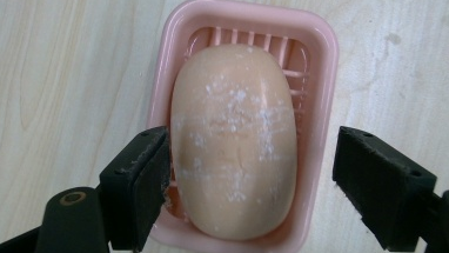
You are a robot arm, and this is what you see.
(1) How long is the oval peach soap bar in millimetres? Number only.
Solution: 89
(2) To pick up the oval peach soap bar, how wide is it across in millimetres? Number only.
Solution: 56
